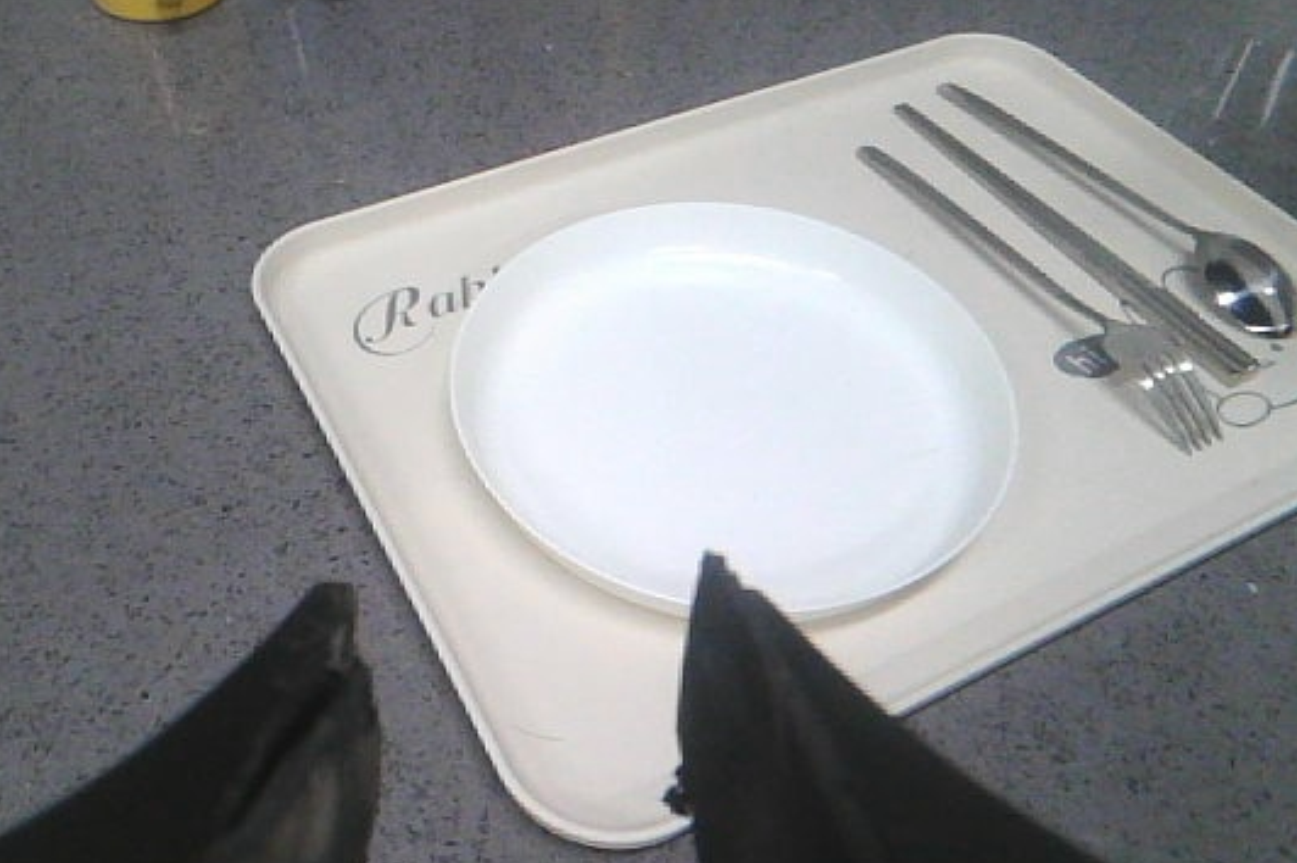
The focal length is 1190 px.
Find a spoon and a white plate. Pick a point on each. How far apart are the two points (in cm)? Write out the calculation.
Spoon: at (1239, 279), depth ≈ 44.9 cm
White plate: at (737, 381), depth ≈ 41.5 cm
Difference across the image ≈ 19.6 cm
Depth difference = 44.9 - 41.5 = 3.4 cm
Distance = √(difference across the image² + depth difference²) = √(19.6² + 3.4²) = 19.9 cm
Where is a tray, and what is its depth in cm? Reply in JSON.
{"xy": [564, 669], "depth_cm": 33.8}
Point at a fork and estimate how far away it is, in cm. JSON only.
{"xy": [1149, 357], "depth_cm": 42.6}
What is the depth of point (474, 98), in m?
0.538
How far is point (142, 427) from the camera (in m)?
0.400
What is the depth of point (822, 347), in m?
0.427
